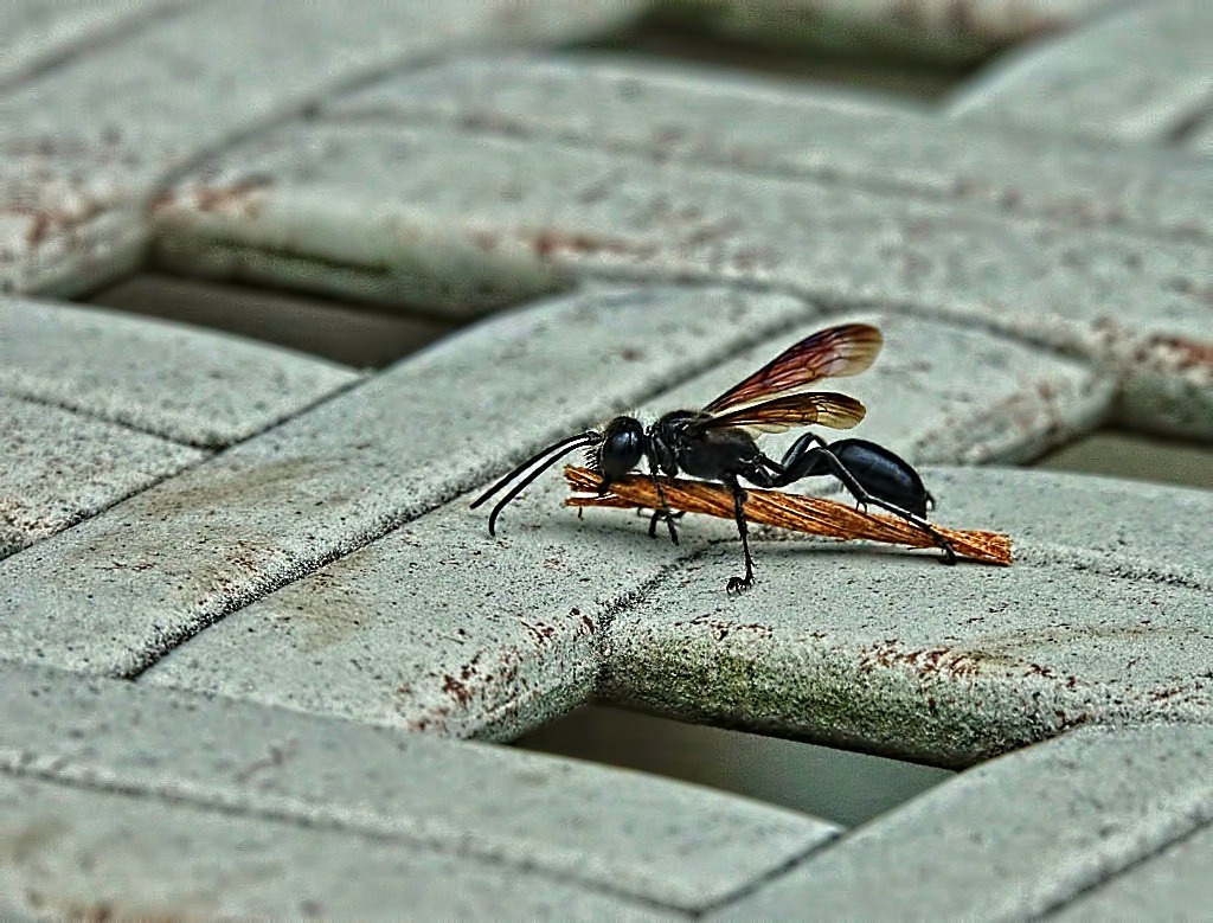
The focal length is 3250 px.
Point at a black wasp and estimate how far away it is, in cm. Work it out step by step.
Location: (738, 448)
Edge pixels: (472, 506), (902, 459)
Apparent size = sqrt((902 - 472)^2 + (506 - 459)^2) = 433 px
True size: about 1.9 cm
Distance = focal length * true size / apparent size = 3250 * 1.9 / 433 = 14.3 cm
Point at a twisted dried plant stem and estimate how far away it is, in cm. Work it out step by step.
Location: (778, 513)
Edge pixels: (568, 480), (1008, 546)
Apparent size = sqrt((1008 - 568)^2 + (546 - 480)^2) = 445 px
True size: about 2.0 cm
Distance = focal length * true size / apparent size = 3250 * 2.0 / 445 = 14.6 cm
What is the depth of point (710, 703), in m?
0.14
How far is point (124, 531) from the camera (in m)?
0.14
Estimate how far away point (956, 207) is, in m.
0.18
